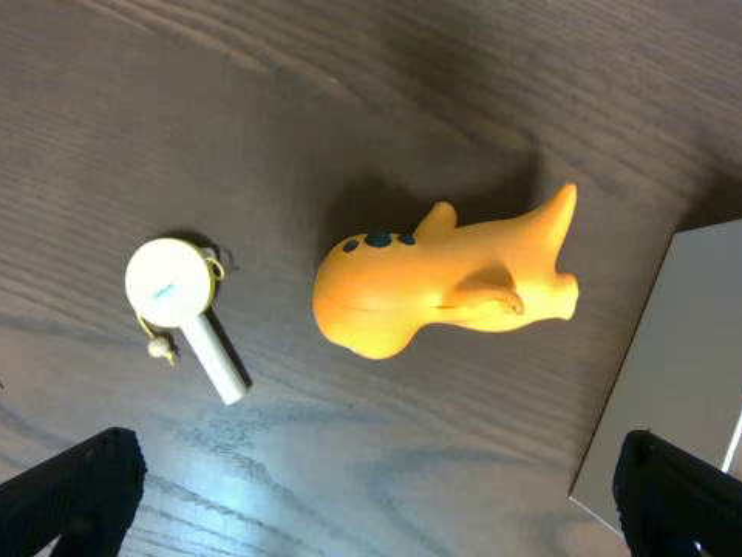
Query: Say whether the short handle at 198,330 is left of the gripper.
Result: yes
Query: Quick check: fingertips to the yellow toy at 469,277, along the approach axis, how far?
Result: The yellow toy at 469,277: 15.3cm.
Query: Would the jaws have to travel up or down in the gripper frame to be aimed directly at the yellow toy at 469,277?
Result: Move the gripper down.
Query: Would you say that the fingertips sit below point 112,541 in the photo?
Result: No.
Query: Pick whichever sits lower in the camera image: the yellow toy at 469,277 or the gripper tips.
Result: In the camera image, the gripper tips appear lower than the yellow toy at 469,277.
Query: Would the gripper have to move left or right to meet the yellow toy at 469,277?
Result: Confirmed: right.
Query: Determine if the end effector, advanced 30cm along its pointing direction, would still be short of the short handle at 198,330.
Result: no
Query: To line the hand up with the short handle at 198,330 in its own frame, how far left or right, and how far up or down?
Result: Move 9.8cm to the left and 7.9cm down.
